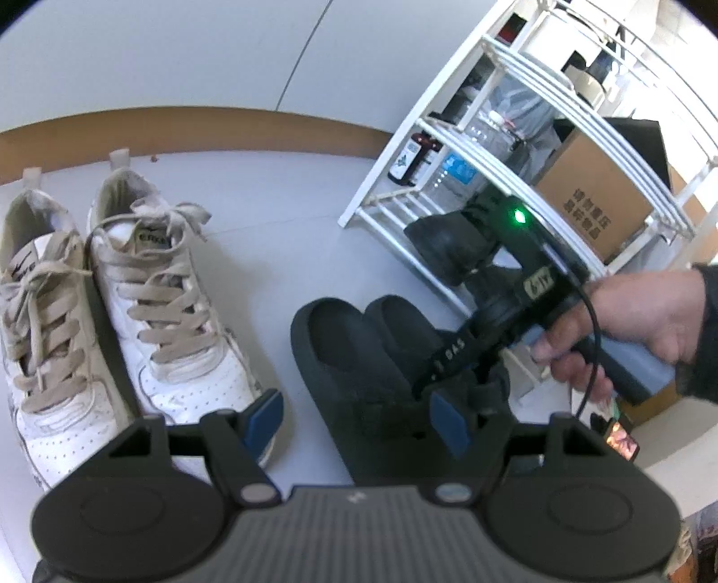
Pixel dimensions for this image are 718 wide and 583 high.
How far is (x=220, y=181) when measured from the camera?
465 mm

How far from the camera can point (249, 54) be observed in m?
0.38

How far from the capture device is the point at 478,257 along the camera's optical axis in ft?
1.51

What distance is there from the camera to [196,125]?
0.44 metres

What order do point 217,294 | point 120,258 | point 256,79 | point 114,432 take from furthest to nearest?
point 256,79
point 217,294
point 120,258
point 114,432

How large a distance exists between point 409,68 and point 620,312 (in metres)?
0.67

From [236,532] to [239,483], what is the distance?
0.02m

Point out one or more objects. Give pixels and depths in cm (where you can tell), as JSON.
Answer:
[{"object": "cardboard box", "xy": [597, 197], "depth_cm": 60.1}, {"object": "white wire rack", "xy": [449, 148]}]

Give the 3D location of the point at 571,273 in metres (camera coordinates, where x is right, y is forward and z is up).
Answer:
(0.129, 0.168, 0.024)

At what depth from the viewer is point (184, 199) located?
40.8 cm

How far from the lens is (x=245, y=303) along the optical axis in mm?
352

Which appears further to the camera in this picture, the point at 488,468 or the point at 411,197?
the point at 411,197

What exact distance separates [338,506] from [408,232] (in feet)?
1.44

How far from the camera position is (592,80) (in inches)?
36.00

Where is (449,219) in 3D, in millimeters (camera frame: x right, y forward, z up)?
(134, 453, 136)

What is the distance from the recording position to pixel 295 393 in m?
0.31

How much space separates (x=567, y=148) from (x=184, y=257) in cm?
80.3

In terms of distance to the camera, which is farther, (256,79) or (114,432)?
(256,79)
